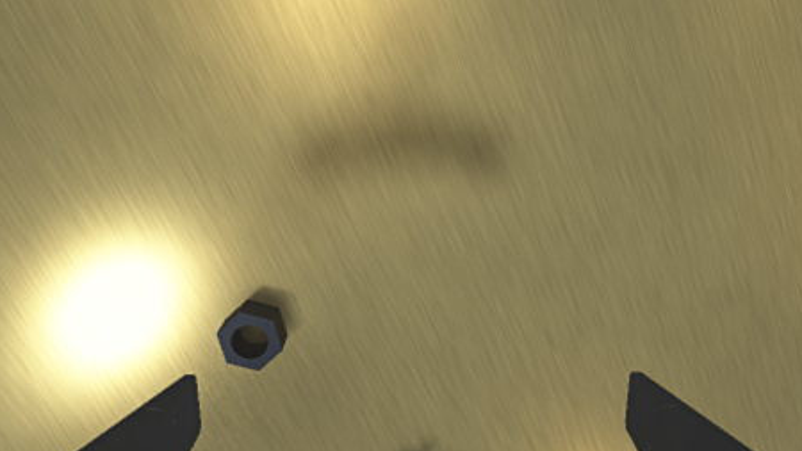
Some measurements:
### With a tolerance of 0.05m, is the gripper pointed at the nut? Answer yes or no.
no

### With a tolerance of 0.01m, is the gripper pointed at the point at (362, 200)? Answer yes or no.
no

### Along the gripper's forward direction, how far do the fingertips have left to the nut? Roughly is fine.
0.12m

